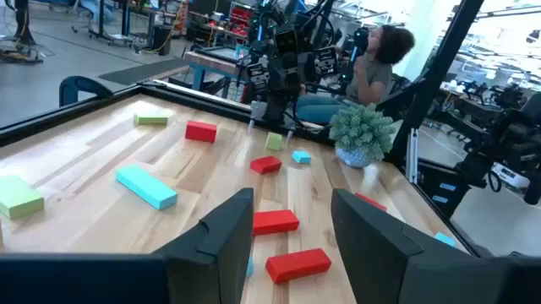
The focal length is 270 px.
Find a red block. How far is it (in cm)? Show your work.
Pixel: (290, 266)
Endpoints: (296, 253), (300, 276)
Size in pixels = √((300 - 296)² + (276 - 253)²) = 23 px
Actual size ≈ 2.5 cm
Depth = focal length · actual size / size in pixels = 270 · 2.5 / 23 = 29.3 cm
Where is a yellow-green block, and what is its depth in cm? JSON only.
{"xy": [21, 199], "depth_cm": 27.9}
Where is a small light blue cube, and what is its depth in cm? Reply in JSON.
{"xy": [301, 156], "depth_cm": 59.4}
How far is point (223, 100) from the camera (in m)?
0.826
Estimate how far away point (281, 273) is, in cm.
28.7
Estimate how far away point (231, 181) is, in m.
0.451
